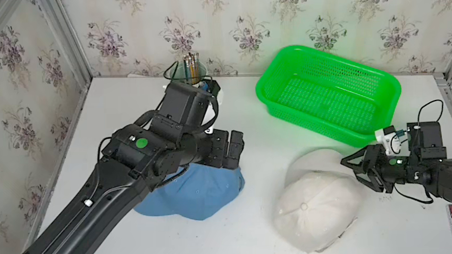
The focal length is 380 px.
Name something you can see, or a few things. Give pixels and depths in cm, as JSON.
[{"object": "bundle of coloured pencils", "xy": [191, 61], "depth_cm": 102.2}]
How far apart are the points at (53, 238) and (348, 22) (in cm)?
96.0
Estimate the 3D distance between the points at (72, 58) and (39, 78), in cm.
16.1
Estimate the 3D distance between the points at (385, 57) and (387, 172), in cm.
54.4
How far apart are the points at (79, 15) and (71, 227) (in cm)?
83.3
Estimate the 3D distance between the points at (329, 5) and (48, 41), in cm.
79.3
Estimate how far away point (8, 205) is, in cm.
83.1
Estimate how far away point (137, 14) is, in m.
1.104
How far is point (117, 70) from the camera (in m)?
1.239
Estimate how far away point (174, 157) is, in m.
0.519
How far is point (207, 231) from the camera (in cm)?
90.7
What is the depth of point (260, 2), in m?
1.086
